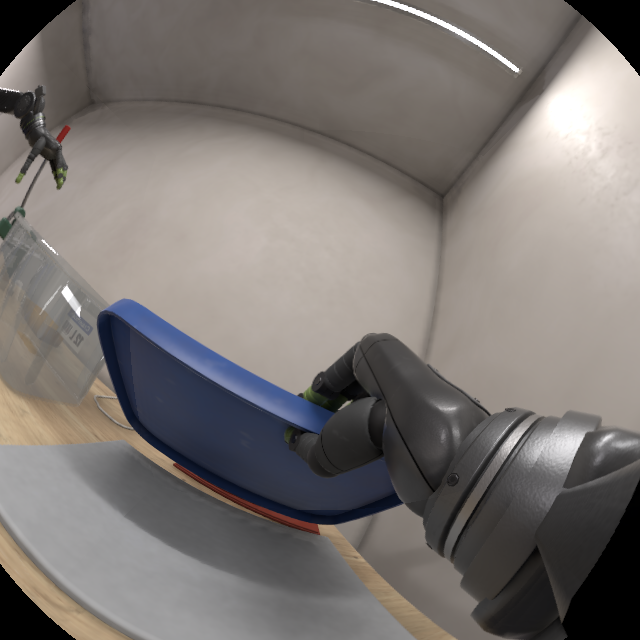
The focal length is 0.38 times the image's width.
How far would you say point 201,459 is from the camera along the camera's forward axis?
268 millimetres

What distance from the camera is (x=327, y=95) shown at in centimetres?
104.2

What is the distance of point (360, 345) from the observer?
0.449 feet

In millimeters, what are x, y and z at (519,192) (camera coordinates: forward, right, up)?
(564, 703, 449)

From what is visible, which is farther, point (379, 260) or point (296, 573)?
point (379, 260)

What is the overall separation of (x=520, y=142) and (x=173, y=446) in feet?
4.804

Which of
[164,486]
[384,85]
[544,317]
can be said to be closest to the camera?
[164,486]

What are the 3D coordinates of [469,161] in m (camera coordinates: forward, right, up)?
(1.060, 0.913, 0.968)

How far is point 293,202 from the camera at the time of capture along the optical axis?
3.155ft

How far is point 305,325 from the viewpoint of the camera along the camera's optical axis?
2.493ft

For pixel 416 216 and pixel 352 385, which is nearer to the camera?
pixel 352 385

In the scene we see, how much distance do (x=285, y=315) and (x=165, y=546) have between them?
2.224 ft

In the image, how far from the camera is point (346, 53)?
2.482ft

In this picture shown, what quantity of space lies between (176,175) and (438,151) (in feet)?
4.830

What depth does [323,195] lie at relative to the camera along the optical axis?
1028 millimetres

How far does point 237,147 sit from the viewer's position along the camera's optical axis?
1054mm

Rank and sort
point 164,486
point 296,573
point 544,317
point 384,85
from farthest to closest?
point 384,85 > point 544,317 > point 164,486 > point 296,573

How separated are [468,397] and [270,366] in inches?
25.55

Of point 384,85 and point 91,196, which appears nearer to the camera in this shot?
point 91,196

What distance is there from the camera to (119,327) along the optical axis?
16.9 cm

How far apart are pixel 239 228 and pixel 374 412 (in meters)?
0.902

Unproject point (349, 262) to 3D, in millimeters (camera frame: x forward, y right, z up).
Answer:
(904, 113, 220)

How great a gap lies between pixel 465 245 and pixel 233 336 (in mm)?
960
